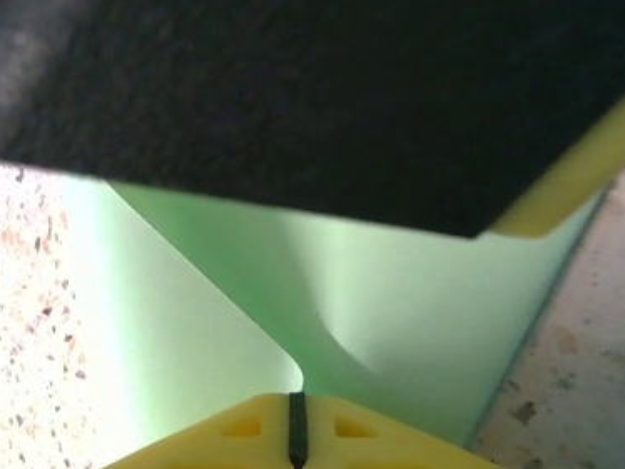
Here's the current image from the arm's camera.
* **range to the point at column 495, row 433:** 93 mm
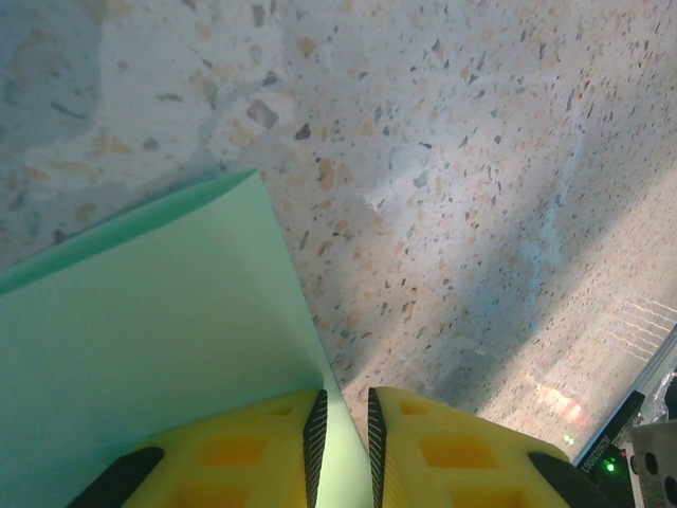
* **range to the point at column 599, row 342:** 248 mm
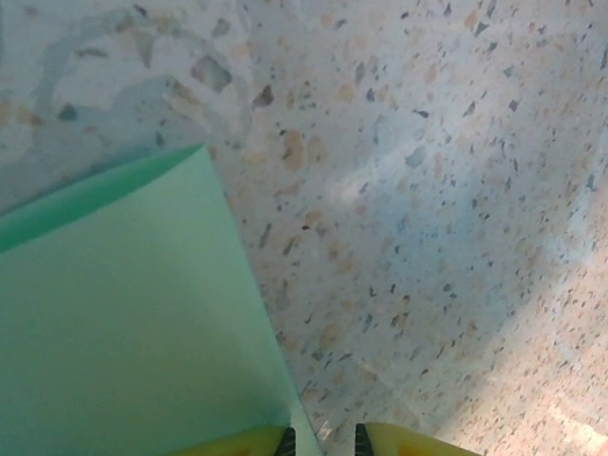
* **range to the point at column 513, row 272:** 125 mm
